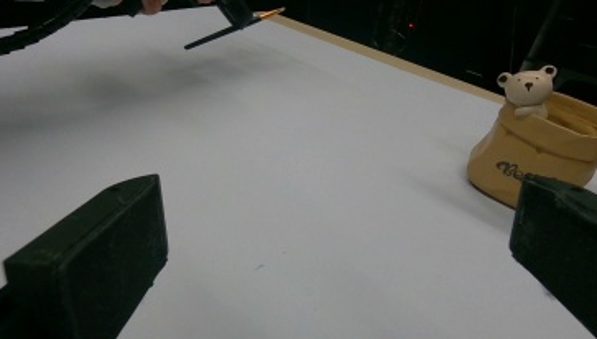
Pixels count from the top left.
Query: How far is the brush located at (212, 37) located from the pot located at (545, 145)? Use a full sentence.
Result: Between the brush located at (212, 37) and the pot located at (545, 145), the distance is 38.0 cm.
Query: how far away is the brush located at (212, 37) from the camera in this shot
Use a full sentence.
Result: By my estimate, the brush located at (212, 37) is 45.1 cm from the camera.
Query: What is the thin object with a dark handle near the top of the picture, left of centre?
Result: It is a paintbrush.
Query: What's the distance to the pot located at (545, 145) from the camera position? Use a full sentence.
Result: The pot located at (545, 145) lies at roughly 24.3 cm from the camera.
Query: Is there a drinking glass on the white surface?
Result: No, there is no drinking glass on the white surface.
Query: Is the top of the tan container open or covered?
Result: The top of the tan container is open.
